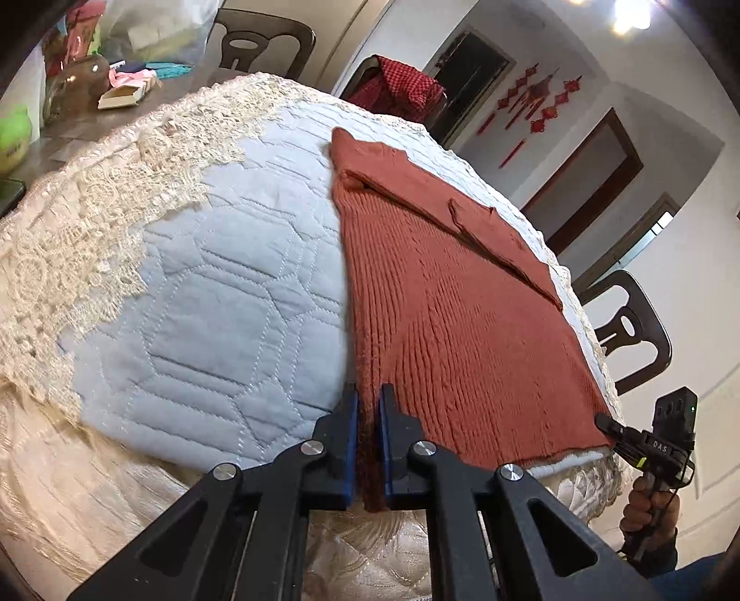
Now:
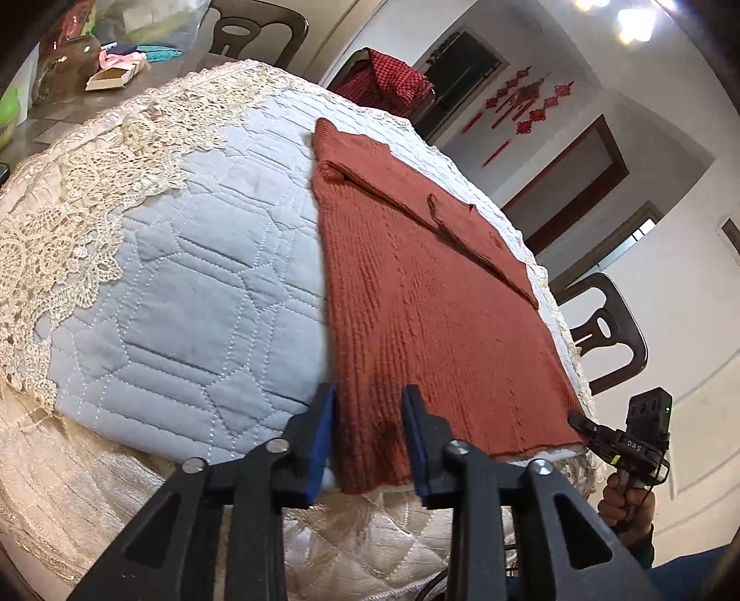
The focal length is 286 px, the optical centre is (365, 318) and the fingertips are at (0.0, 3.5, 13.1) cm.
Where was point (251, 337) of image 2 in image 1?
[278, 347]
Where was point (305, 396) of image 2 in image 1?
[333, 405]
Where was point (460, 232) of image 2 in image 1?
[482, 236]
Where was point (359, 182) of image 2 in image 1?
[379, 189]
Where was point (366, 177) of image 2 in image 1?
[386, 184]
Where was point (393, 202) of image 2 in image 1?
[414, 208]
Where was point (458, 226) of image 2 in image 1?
[479, 229]
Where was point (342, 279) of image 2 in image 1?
[364, 287]
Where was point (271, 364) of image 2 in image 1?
[298, 374]
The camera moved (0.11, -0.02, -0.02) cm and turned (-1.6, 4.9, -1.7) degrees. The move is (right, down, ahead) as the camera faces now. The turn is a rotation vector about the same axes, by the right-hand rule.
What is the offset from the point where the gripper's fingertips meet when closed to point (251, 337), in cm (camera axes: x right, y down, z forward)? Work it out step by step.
Match in image 1: (278, 347)
Lens distortion: small
With the camera's turn undone = (278, 347) rotated by (1.6, -4.9, 1.7) degrees = (250, 337)
Disparity in x = 250 - 251 = -1 px, too small to triangulate
Estimated depth: about 11.8 cm
Right of the camera: about -5.0 cm
Down from the camera: about 0.9 cm
From the fingertips = (right, down, depth) - fingertips = (-5.0, 0.9, 11.8) - (0.0, 3.5, 13.1) = (-5.0, -2.6, -1.3) cm
Between the fingers? no
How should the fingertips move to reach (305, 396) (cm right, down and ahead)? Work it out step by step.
Match in image 1: (333, 405)
Lens distortion: small
With the camera's turn undone = (333, 405) rotated by (1.6, -4.9, 1.7) degrees = (306, 396)
Disparity in x = 306 - 305 = 1 px, too small to triangulate
Estimated depth: about 11.9 cm
Right of the camera: about -2.6 cm
Down from the camera: about 3.4 cm
From the fingertips = (right, down, depth) - fingertips = (-2.6, 3.4, 11.9) - (0.0, 3.5, 13.1) = (-2.6, -0.1, -1.2) cm
Between the fingers? maybe
